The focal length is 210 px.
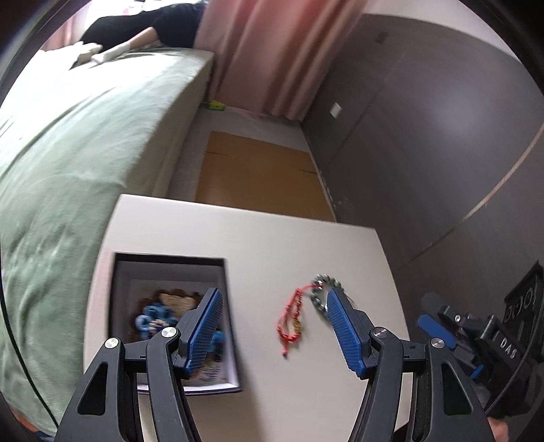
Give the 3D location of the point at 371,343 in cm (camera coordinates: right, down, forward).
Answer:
(4.1, 4.4, 7.1)

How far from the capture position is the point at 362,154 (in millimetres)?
883

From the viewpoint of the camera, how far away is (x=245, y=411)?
151 millimetres

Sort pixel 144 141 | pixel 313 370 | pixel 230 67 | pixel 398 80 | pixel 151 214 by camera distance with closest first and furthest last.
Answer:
1. pixel 313 370
2. pixel 151 214
3. pixel 144 141
4. pixel 398 80
5. pixel 230 67

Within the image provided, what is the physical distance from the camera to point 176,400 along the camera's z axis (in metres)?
0.04

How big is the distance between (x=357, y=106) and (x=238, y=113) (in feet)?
2.83

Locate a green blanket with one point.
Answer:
(68, 153)

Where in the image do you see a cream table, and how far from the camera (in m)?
(258,238), 0.273 m

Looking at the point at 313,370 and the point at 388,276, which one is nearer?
the point at 313,370

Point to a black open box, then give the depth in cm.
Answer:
(115, 289), 13.3 cm

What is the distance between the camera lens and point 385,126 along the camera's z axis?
2.415 feet

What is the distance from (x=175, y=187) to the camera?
2.644 feet

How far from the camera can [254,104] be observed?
51.51 inches

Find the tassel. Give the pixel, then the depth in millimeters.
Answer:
(292,320), 228 millimeters

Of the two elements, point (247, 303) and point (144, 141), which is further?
point (144, 141)

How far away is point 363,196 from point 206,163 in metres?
0.76

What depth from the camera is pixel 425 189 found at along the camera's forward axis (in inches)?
22.19

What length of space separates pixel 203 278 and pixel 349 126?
1.11 metres

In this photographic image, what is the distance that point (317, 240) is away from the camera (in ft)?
1.01

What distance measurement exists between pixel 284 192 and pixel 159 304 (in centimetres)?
91.9

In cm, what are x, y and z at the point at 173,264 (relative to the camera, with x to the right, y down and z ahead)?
(-8.6, 2.4, 16.7)
